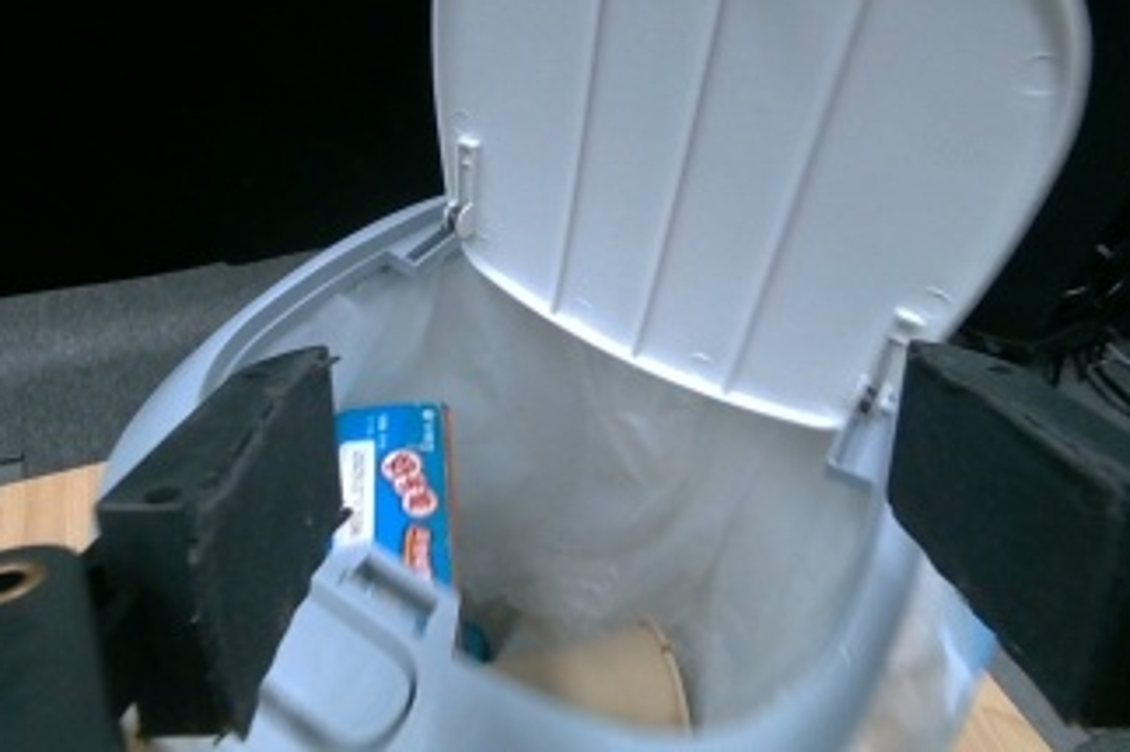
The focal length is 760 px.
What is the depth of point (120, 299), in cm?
150.0
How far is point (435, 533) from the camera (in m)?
0.233
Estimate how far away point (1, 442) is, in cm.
125.0
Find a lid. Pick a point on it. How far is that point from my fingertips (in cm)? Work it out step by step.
Where the fingertips would meet: at (608, 376), depth ≈ 11.2 cm
Lid: at (764, 96), depth ≈ 19.3 cm
Ahead = object depth - fingertip depth = 19.3 - 11.2 = 8.1 cm
Right of the fingertips ≈ 4.6 cm
Down from the fingertips ≈ -6.6 cm
Straight-line distance = sqrt(ahead^2 + right^2 + down^2) = sqrt(8.1^2 + 4.6^2 + (-6.6)^2) = 11.4 cm
